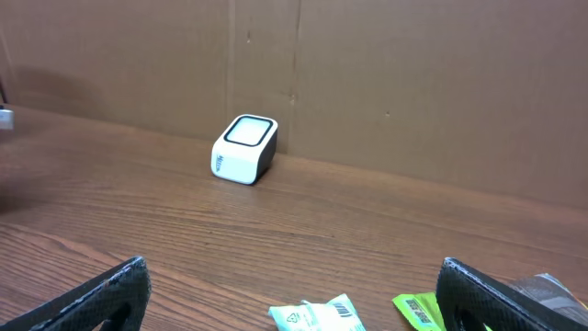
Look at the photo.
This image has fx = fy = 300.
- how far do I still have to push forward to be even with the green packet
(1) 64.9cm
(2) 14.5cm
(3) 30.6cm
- 2
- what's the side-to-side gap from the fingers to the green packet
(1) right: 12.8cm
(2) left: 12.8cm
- 1
